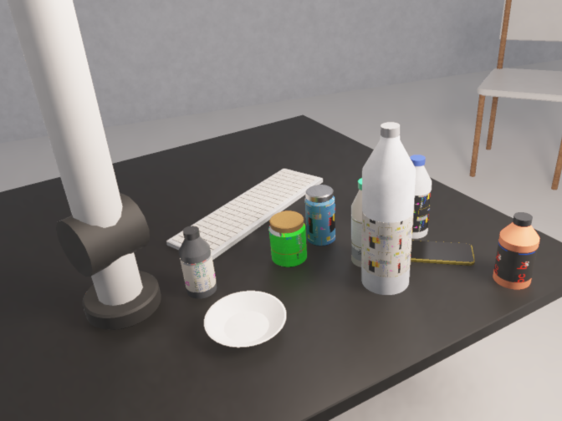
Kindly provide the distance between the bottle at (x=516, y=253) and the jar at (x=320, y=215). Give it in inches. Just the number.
14.5

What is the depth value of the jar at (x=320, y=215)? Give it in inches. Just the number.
40.9

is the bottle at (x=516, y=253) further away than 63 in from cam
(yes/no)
No

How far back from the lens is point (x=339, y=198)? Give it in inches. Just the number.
49.8

